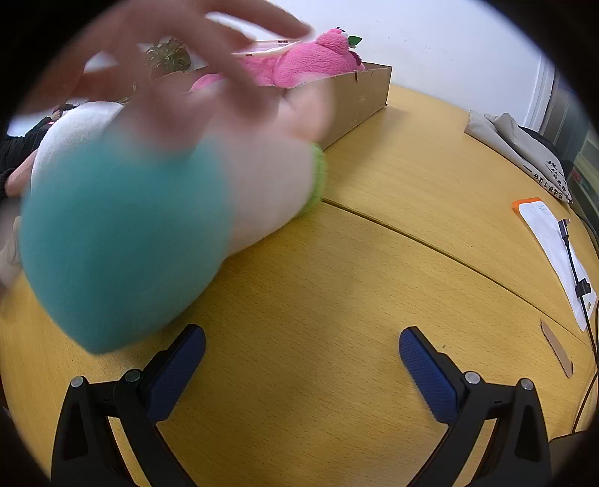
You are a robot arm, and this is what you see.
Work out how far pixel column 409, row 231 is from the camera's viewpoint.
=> Roughly 0.157 m
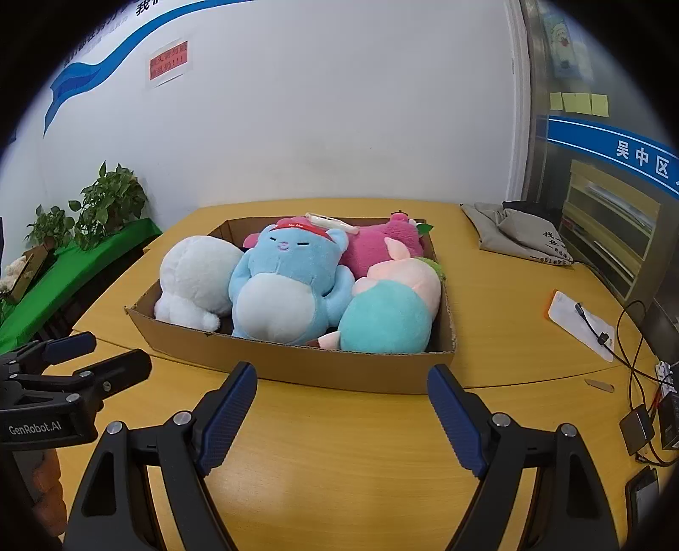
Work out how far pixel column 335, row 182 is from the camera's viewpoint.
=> Roughly 0.911 m
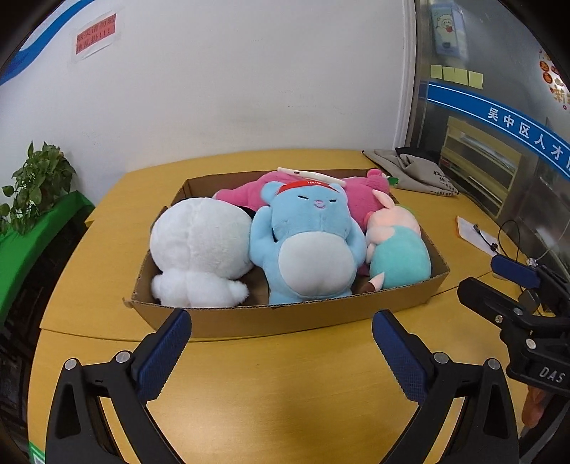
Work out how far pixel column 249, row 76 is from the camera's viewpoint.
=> Roughly 0.650 m
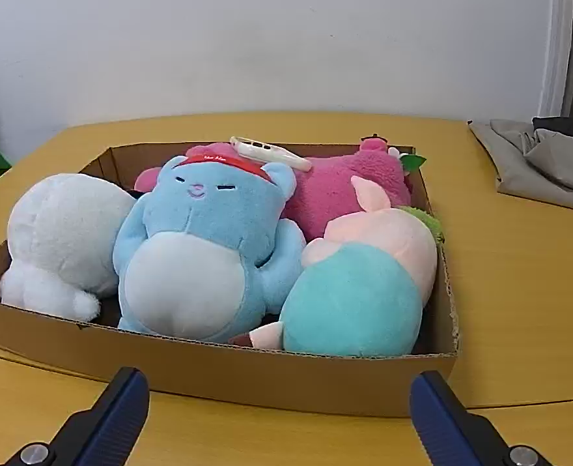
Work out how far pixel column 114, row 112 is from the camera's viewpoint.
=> Roughly 0.998 m
